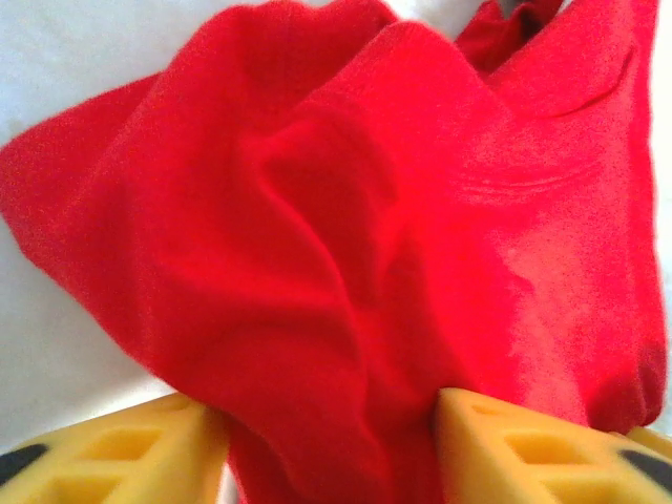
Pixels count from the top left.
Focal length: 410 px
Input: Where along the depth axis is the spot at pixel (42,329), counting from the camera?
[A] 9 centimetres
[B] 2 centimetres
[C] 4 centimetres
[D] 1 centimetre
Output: A
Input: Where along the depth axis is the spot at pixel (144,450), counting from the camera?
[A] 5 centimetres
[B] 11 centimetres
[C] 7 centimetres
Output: C
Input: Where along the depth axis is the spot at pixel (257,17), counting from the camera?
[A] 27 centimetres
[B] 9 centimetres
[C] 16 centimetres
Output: B
